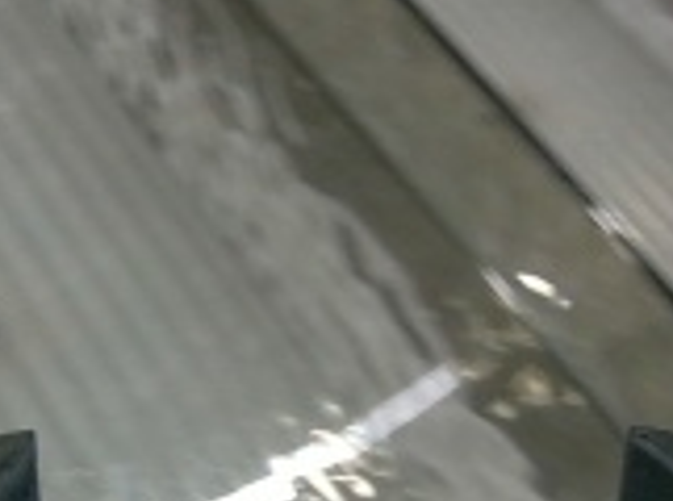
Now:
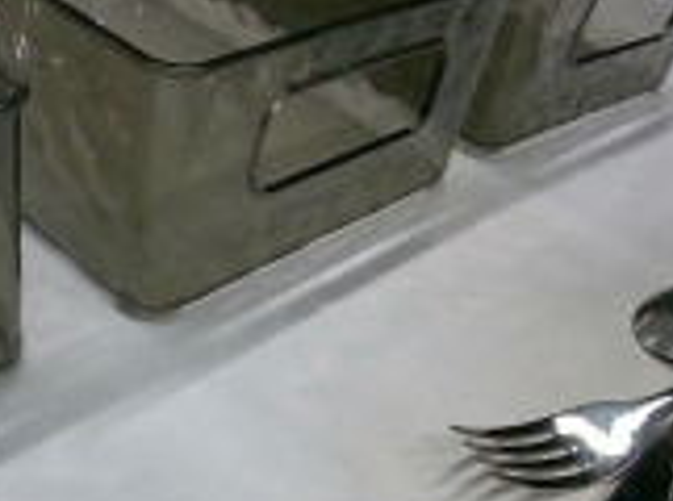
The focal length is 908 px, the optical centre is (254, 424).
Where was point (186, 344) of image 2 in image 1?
out of view
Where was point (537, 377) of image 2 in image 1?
out of view
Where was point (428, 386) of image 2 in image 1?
out of view
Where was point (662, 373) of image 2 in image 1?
out of view
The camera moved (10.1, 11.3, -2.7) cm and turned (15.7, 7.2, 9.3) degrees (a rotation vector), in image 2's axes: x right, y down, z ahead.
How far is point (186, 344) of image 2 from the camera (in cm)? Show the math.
Same point in image 1: out of view, so can't triangulate
Estimated depth ≈ 25.4 cm
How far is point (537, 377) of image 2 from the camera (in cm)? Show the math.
Same point in image 1: out of view, so can't triangulate
Estimated depth ≈ 27.0 cm
